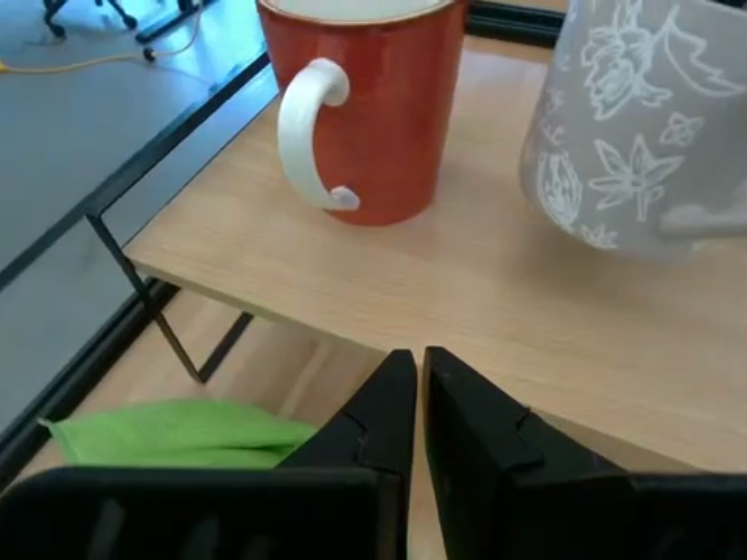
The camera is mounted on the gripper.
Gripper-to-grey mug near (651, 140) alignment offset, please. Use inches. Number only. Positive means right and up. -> (3.2, 1.7)
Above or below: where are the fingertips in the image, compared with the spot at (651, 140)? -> Below.
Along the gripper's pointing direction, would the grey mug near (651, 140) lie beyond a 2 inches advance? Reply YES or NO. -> YES.
